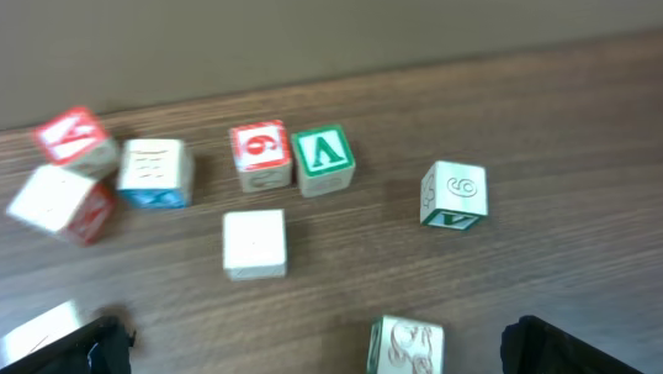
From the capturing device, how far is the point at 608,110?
0.309 meters

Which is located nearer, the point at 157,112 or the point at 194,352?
the point at 194,352

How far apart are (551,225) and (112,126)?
29.8cm

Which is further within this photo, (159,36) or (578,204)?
(578,204)

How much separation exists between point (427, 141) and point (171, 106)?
0.587 ft

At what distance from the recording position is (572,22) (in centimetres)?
31.6

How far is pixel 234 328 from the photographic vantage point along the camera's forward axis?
220mm

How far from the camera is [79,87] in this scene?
0.796 feet

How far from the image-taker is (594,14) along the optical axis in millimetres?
314

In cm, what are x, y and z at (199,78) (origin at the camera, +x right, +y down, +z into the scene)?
(-8.8, -7.2, 26.4)

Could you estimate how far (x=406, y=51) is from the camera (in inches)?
11.67

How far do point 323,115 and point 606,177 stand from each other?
0.670 ft

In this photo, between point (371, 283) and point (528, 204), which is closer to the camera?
point (371, 283)

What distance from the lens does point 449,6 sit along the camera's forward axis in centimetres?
26.6

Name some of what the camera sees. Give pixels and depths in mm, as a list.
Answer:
- scattered cubes (258, 242): 210 mm

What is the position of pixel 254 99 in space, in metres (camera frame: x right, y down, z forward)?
(-0.055, -0.062, 0.284)

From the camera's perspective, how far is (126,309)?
8.60 inches

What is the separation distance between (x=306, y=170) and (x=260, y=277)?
67 millimetres
